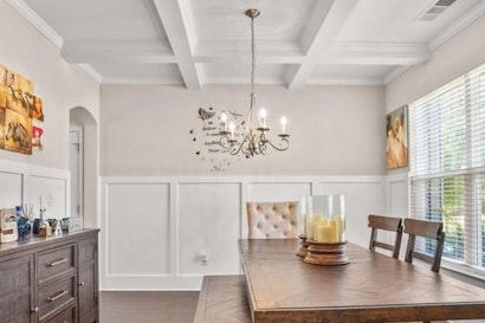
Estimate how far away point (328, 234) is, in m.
2.21
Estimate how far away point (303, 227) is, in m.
2.55
